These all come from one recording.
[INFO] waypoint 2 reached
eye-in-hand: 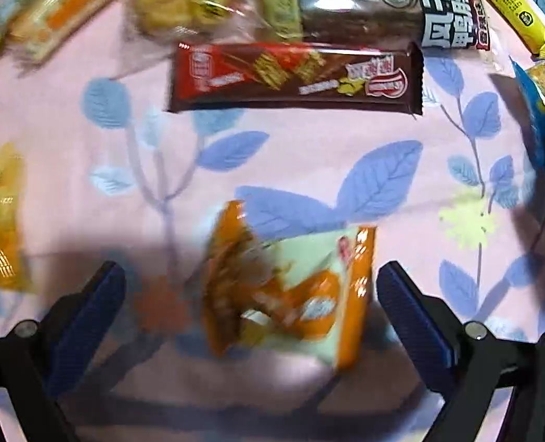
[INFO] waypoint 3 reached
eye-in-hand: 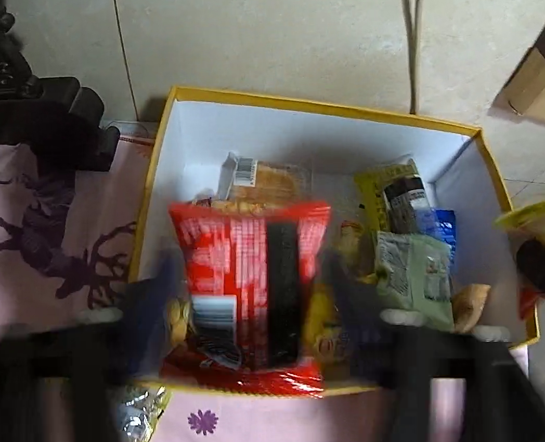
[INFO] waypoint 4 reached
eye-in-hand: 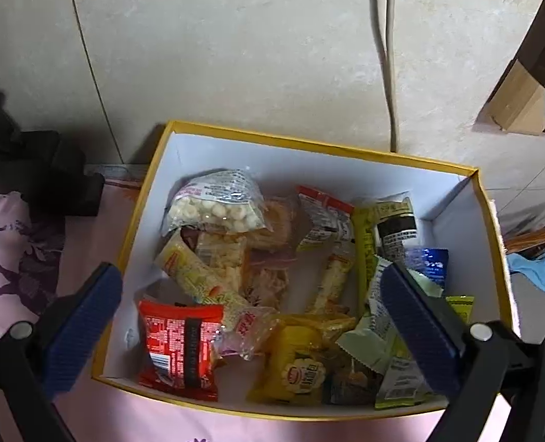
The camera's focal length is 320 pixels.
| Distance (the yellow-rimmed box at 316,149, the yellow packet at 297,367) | 186 mm |
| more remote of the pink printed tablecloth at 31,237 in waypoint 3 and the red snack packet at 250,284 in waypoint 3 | the pink printed tablecloth |
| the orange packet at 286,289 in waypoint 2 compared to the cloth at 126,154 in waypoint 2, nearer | the orange packet |
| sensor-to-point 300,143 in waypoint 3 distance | 303 mm |
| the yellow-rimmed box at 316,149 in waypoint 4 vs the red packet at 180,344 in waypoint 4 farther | the yellow-rimmed box |
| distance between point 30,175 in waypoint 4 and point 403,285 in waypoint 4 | 327 mm |
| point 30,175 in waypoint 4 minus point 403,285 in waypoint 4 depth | 148 mm |
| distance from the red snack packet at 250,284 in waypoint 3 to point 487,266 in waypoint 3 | 286 mm |
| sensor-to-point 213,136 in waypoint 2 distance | 139 mm |
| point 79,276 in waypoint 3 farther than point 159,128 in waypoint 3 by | 47 mm |
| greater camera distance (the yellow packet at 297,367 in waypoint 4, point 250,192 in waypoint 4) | point 250,192 in waypoint 4 |
